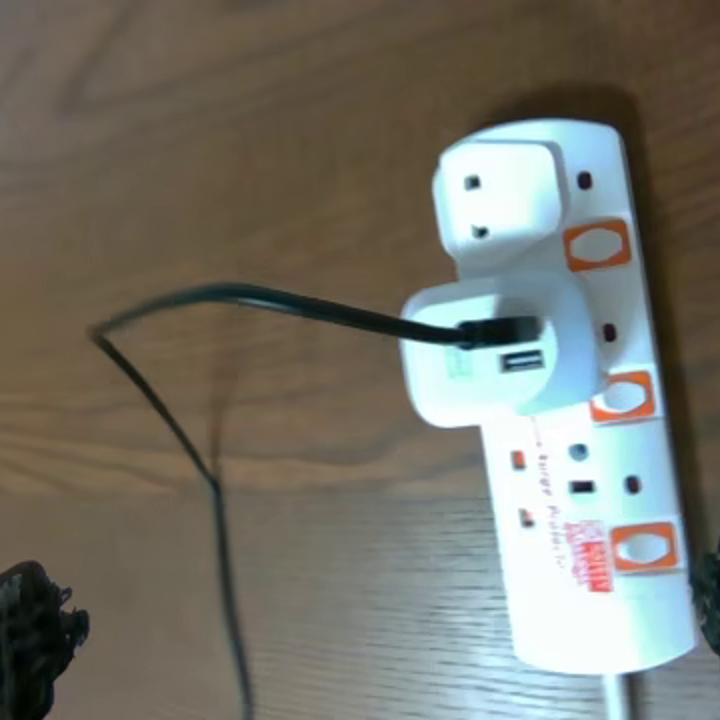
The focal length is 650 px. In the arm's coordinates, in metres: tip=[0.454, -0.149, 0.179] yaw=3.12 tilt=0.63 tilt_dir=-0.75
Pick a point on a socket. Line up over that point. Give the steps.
Socket: at (583, 473)
Spot straight below the gripper: (576, 443)
Gap right in the picture ≈ 0.002 m
Gap up in the picture ≈ -0.011 m
Picture right, in the arm's axes = (cos(yaw), sin(yaw)) = (cos(3.12), sin(3.12)) = (-1.000, 0.022)
Picture up, in the arm's axes = (-sin(yaw), cos(yaw)) = (-0.022, -1.000)
Move = gap right × picture right + gap up × picture up = 0.002 × (-1.000, 0.022) + (-0.011) × (-0.022, -1.000) = (-0.002, 0.011) m
Goal = tip + move = (0.454, -0.149) + (-0.002, 0.011) = (0.452, -0.138) m
Length of the move = √((-0.002)² + 0.011²) = 0.011 m
Lined up before moving (within 0.02 m)? 0.011 < 0.02, so yes
